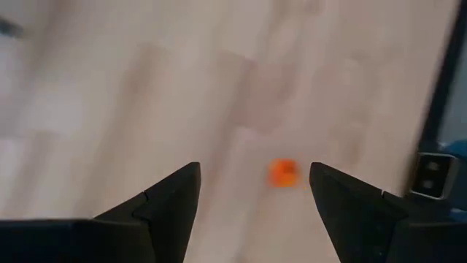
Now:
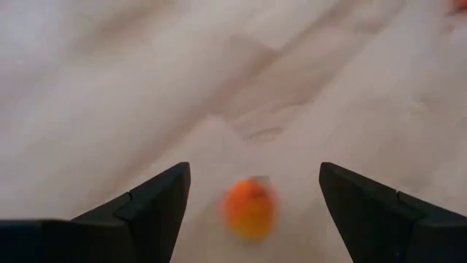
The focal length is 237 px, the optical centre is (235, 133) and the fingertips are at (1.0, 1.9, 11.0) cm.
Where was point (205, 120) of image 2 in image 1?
[237, 134]
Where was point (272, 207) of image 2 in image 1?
[297, 172]
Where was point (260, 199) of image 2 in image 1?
[290, 171]
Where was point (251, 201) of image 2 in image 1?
[286, 174]
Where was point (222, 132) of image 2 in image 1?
[252, 137]
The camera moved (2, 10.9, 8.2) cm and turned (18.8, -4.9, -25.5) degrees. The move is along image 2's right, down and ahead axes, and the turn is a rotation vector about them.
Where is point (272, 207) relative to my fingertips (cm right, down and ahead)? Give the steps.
In image 1: (297, 172)
Lens distortion: small
Without the rotation = (297, 172) rotated by (-18.8, 4.9, 25.5) degrees = (283, 293)
Parallax in y = 293 - 207 = 86 px
Pixels from centre = 293 - 133 = 160 px
Depth = (focal length * move down - pixels from centre * move ahead) / parallax = (237 * 10.9 - 160 * 8.2) / 86 = (2583.3 - 1312) / 86 = 1271.3 / 86 = 14.8 cm
Right of the camera = (x - centre x) * depth / focal length = (272 - 235) * 14.8 / 237 = 2.3 cm
Down from the camera = (y - centre y) * depth / focal length = (207 - 133) * 14.8 / 237 = 4.6 cm
Offset = (right, down, depth) - fingertips = (2.3, 4.6, 14.8) - (1.0, 1.9, 11.0) = (1.3, 2.7, 3.8) cm
Between the fingers? no
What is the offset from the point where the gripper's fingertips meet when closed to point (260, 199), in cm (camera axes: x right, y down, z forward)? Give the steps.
In image 1: (290, 171)
Lens distortion: small
Without the rotation = (290, 171) rotated by (-18.8, 4.9, 25.5) degrees = (276, 287)
Parallax in y = 287 - 199 = 88 px
Pixels from centre = 287 - 133 = 154 px
Depth = (focal length * move down - pixels from centre * move ahead) / parallax = (237 * 10.9 - 154 * 8.2) / 88 = (2583.3 - 1262.8) / 88 = 1320.5 / 88 = 15.0 cm
Right of the camera = (x - centre x) * depth / focal length = (260 - 235) * 15.0 / 237 = 1.6 cm
Down from the camera = (y - centre y) * depth / focal length = (199 - 133) * 15.0 / 237 = 4.2 cm
Offset = (right, down, depth) - fingertips = (1.6, 4.2, 15.0) - (1.0, 1.9, 11.0) = (0.6, 2.3, 4.0) cm
Between the fingers? no
